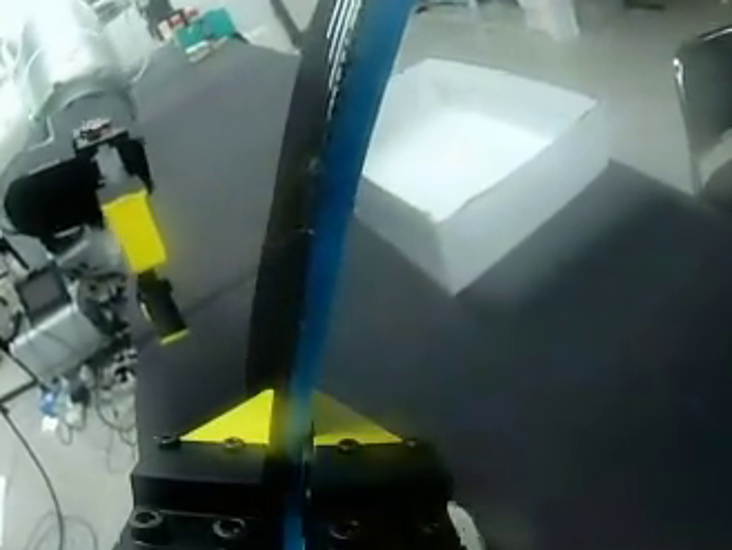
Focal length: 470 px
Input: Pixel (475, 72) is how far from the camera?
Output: around 660 millimetres
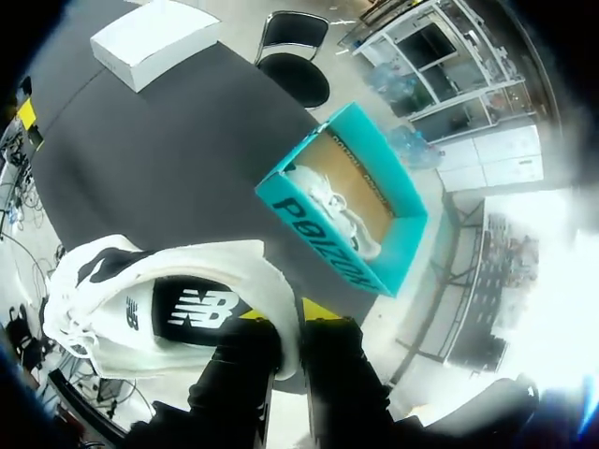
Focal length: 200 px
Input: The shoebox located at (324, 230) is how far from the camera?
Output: around 360 millimetres
